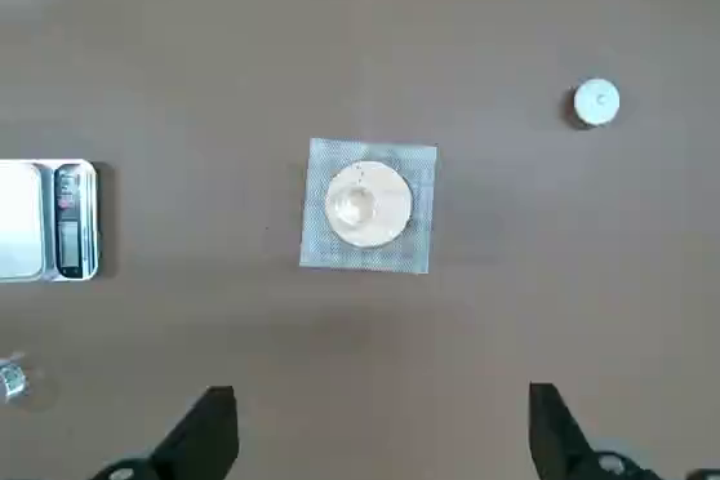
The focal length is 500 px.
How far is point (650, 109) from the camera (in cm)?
59.6
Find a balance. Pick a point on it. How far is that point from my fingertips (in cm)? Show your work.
Where the fingertips would meet: at (387, 387), depth ≈ 15.6 cm
Balance: at (49, 194), depth ≈ 59.4 cm
Forward = object depth - fingertip depth = 59.4 - 15.6 = 43.8 cm
Right of the fingertips ≈ -42.9 cm
Down from the fingertips ≈ -7.7 cm
Total distance = sqrt(forward^2 + right^2 + down^2) = sqrt(43.8^2 + (-42.9)^2 + (-7.7)^2) = 61.8 cm
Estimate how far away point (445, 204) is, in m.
0.607
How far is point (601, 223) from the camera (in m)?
0.602
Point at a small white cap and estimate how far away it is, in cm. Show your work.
Position in the image: (598, 94)
Opposite edges: (574, 102), (620, 102)
Apparent size = 620 - 574 = 46 px
Real size ≈ 5.1 cm
Depth = focal length * real size / apparent size = 500 * 5.1 / 46 = 55.4 cm
